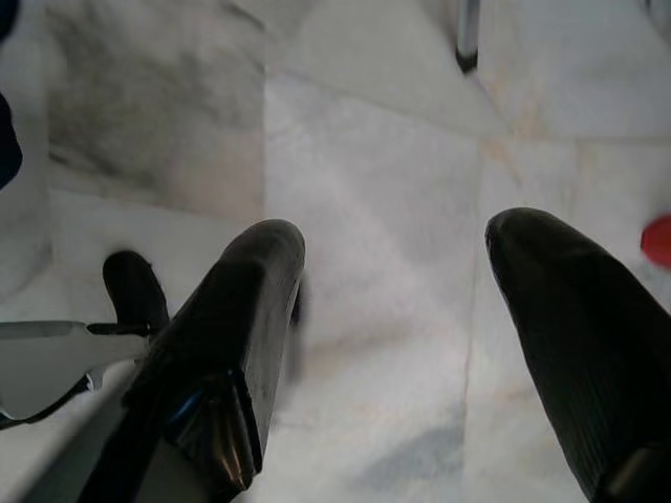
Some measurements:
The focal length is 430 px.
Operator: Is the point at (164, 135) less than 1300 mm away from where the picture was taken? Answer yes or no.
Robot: Yes.
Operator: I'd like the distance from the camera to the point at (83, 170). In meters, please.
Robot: 0.582 m, roughly.
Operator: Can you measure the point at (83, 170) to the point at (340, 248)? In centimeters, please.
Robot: approx 37.2 cm
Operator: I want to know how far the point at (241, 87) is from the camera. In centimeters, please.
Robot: Estimated at 57.9 cm.
